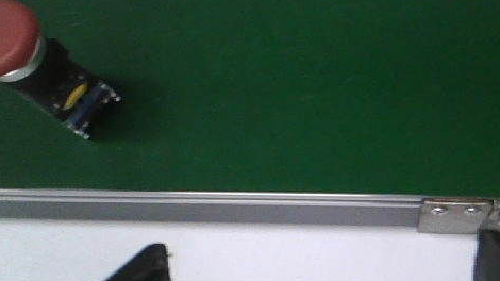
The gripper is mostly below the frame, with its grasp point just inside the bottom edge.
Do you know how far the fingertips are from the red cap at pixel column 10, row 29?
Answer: about 19.7cm
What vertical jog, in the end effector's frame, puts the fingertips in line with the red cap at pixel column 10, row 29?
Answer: up 3.2cm
